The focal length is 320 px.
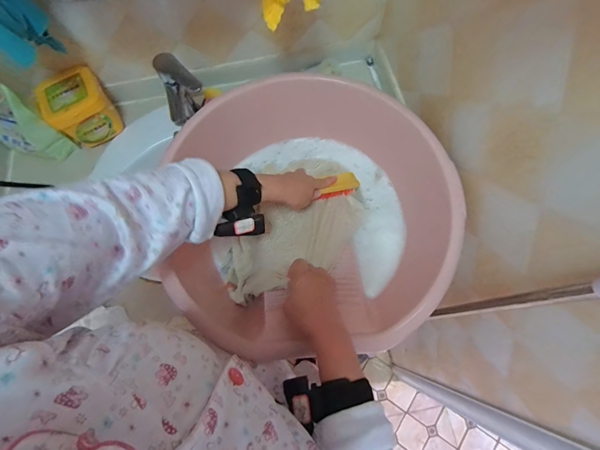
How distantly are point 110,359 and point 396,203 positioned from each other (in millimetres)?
520

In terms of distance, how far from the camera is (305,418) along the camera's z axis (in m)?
0.349

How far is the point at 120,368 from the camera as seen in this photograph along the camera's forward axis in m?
0.229

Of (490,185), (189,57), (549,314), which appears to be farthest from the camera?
(189,57)

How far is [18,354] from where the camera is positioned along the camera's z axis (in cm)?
19.2

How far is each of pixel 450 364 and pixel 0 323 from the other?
793mm

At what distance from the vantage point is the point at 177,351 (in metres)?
0.264

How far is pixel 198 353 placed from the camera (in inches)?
10.83

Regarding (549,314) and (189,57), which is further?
(189,57)

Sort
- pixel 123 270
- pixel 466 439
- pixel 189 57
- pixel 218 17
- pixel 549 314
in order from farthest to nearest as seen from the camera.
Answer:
pixel 466 439, pixel 189 57, pixel 218 17, pixel 549 314, pixel 123 270

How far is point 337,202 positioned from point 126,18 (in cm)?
52.2

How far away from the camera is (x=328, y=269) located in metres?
0.491

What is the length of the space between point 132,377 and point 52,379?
0.047 m

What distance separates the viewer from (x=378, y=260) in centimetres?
57.5

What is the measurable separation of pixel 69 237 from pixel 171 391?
147mm

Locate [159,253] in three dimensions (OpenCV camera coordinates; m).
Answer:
(-0.153, 0.031, 0.345)

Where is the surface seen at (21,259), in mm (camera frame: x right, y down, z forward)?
(-196, 25, 223)

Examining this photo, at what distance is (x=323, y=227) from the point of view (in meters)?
0.543

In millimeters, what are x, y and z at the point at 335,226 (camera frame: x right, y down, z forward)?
(61, 2, 546)

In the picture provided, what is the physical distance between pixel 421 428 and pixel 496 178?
1.134 meters

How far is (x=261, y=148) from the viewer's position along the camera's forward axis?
0.646 metres

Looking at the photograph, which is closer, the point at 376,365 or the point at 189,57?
the point at 189,57
